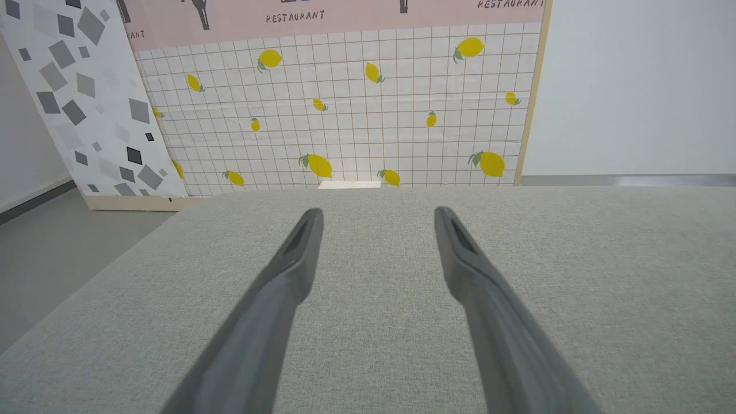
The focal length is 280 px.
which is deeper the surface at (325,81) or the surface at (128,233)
The surface at (128,233)
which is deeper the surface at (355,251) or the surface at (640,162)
The surface at (640,162)
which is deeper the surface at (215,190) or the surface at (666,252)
The surface at (215,190)
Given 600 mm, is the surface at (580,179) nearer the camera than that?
No
